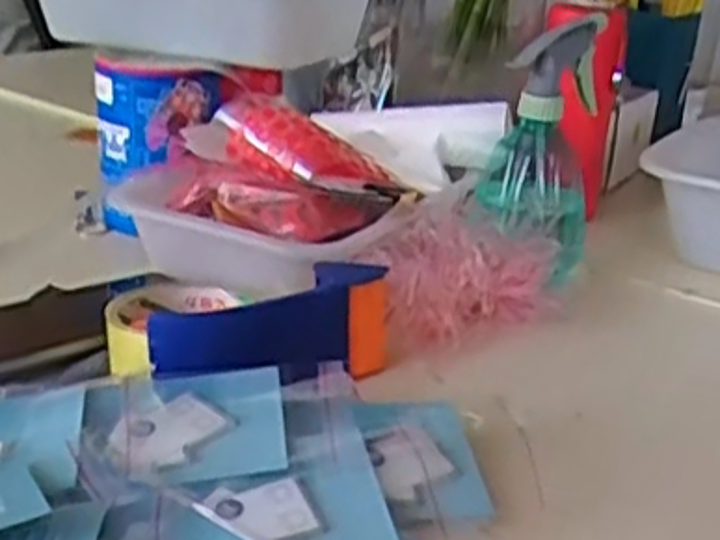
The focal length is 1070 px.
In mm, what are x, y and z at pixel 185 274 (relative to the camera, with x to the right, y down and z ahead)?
(-115, 3, 721)

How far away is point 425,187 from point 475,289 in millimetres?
133

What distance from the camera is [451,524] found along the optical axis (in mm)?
477

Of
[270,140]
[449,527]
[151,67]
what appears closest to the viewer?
[449,527]

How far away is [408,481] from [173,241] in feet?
0.914

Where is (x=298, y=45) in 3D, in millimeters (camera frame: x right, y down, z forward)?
(-47, -173, 846)

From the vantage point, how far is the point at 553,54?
2.359 feet

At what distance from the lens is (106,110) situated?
2.608ft

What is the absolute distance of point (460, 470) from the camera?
512mm

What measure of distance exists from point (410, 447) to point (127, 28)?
464 millimetres

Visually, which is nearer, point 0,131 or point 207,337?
point 207,337

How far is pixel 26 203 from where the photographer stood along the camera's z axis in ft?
3.415

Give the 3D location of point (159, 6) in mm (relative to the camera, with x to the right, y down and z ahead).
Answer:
(-143, -188, 794)

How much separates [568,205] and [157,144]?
0.295 m

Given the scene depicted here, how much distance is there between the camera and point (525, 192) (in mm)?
750

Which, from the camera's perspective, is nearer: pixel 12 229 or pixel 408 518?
pixel 408 518

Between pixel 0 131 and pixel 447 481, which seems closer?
pixel 447 481

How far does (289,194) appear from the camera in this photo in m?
0.689

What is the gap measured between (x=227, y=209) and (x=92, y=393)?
0.205 m

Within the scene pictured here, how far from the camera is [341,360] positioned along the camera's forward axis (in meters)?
0.558

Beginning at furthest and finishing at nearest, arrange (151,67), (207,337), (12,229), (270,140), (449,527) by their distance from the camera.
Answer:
(12,229)
(151,67)
(270,140)
(207,337)
(449,527)

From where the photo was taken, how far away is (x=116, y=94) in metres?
0.782

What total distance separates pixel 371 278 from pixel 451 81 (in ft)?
0.978
